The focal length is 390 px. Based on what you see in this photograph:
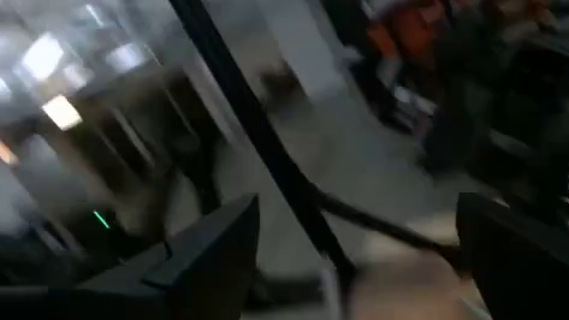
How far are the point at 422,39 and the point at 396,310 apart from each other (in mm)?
2080

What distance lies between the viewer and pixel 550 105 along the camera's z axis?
0.275 m

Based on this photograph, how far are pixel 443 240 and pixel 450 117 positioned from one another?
1.799 ft

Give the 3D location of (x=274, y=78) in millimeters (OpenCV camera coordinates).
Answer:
(-117, -1096, 5222)

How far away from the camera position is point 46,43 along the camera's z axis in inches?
163.07

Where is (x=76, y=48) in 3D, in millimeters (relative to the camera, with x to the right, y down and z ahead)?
(-2197, -1187, 4262)

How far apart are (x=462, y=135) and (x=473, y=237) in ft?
0.612

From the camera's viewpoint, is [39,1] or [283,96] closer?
[39,1]

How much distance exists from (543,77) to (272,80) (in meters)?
5.070

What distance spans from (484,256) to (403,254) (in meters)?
0.670

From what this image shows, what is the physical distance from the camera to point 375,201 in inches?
114.57

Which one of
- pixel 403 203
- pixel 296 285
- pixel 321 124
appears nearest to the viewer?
pixel 296 285

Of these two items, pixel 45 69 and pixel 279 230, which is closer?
pixel 279 230

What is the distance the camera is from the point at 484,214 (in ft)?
0.286

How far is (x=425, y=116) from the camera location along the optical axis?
296 mm

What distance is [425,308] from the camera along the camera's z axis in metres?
0.612

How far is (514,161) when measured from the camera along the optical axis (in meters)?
0.271

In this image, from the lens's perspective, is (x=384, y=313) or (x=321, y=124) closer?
(x=384, y=313)

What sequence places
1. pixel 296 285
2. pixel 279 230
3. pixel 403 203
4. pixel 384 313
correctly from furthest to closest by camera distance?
pixel 279 230 > pixel 403 203 > pixel 296 285 > pixel 384 313

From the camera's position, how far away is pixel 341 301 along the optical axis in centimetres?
71.5

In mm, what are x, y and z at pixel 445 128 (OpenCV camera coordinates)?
(118, -23, 272)

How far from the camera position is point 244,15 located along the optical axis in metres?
4.896

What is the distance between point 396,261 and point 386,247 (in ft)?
0.326
